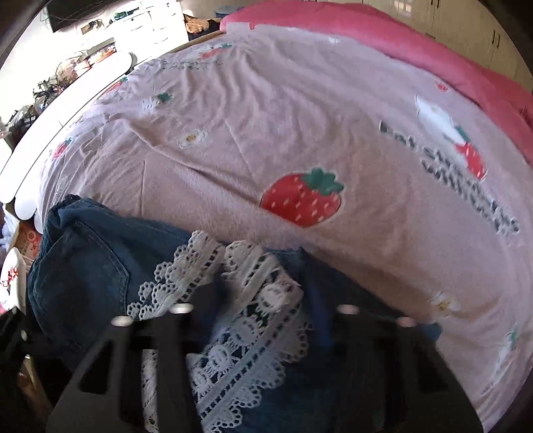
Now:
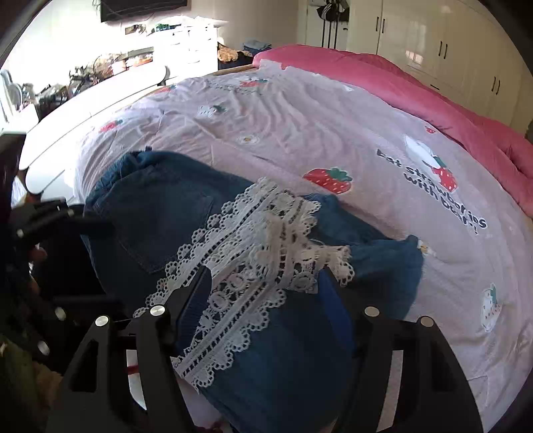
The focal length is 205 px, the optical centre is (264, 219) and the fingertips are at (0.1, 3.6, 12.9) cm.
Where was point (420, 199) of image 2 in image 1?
[444, 206]
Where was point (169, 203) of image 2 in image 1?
[90, 282]
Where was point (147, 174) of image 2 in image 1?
[66, 242]
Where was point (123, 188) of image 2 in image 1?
[49, 266]
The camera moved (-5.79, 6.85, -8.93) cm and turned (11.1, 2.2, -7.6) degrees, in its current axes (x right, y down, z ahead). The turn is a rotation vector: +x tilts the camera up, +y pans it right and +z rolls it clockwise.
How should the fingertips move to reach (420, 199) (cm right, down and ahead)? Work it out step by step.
In image 1: (444, 206)
Lens distortion: too large to triangulate
Depth by eye ≈ 23.6 cm
Right of the camera ≈ 23.0 cm
Down from the camera ≈ -2.9 cm
Offset = (right, down, depth) − fingertips = (23.0, -2.9, 23.6) − (0.1, 3.6, 12.9) = (22.9, -6.5, 10.7) cm
Between the fingers? no
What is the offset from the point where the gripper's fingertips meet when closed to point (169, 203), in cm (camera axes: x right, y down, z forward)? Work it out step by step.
In image 1: (90, 282)
Lens distortion: too large to triangulate
Depth by eye ≈ 19.0 cm
Right of the camera ≈ -9.6 cm
Down from the camera ≈ -1.6 cm
Offset = (right, down, depth) − fingertips = (-9.6, -1.6, 19.0) − (0.1, 3.6, 12.9) = (-9.7, -5.2, 6.1) cm
Between the fingers? no
